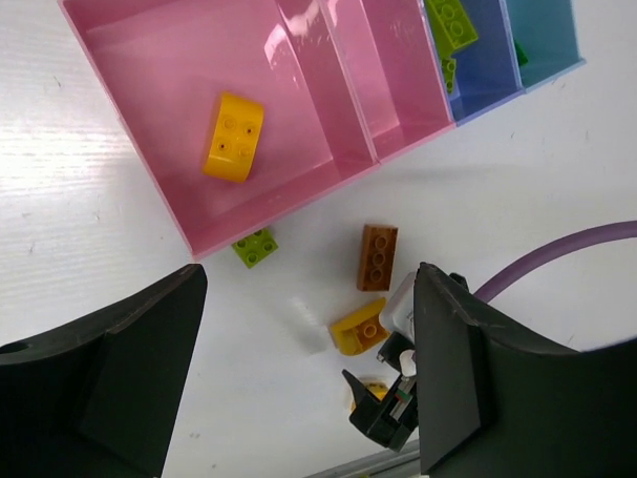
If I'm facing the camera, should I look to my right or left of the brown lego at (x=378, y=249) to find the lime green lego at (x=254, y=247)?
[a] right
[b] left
a
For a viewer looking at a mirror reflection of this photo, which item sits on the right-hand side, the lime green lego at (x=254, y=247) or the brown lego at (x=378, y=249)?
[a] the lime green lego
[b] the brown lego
a
